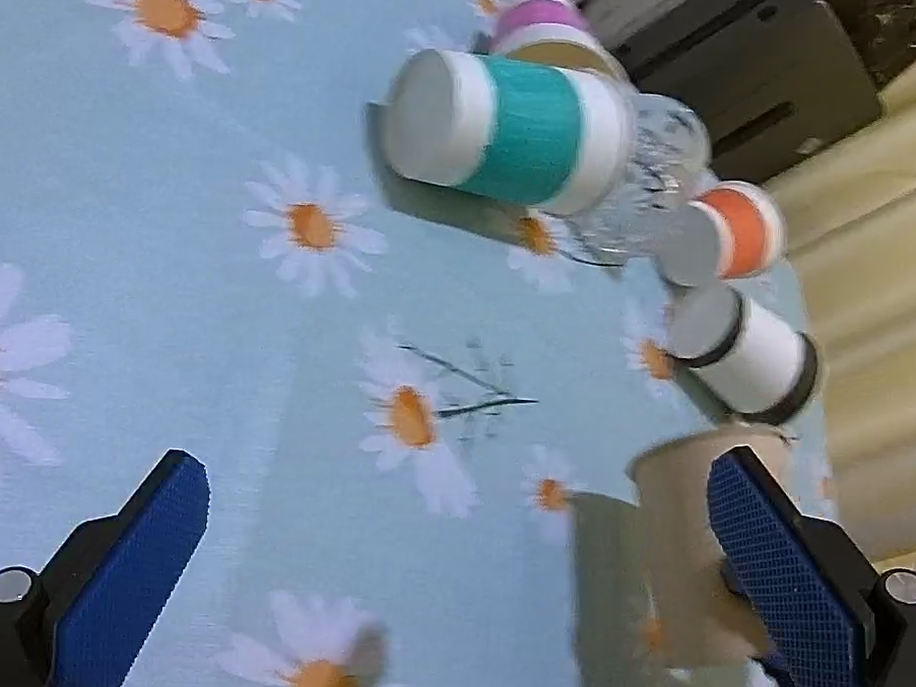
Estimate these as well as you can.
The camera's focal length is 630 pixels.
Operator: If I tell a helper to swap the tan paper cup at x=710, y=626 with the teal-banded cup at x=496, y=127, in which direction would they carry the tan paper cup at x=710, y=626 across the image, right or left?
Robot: Left.
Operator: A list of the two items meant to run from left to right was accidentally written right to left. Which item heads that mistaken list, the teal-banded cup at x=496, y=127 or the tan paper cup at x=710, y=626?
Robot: The tan paper cup.
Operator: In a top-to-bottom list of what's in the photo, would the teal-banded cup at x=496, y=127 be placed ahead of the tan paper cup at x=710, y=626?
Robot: Yes.
